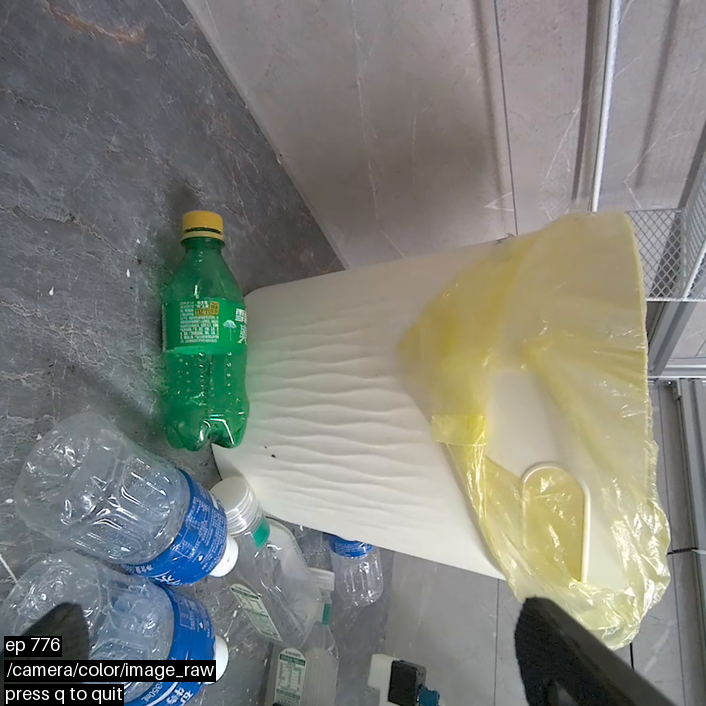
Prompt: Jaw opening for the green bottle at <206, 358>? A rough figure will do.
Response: 6 cm

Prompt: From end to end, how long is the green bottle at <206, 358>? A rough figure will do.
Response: 16 cm

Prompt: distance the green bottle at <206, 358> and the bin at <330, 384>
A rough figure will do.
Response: 9 cm

